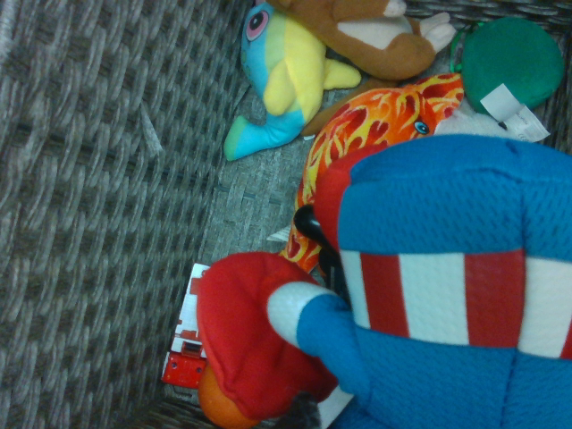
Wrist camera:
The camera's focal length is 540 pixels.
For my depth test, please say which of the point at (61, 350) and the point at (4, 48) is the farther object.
The point at (61, 350).
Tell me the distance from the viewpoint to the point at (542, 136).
21.4 inches.
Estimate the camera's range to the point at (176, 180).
21.5 inches.
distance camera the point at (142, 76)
17.3 inches.
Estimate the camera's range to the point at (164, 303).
23.1 inches.
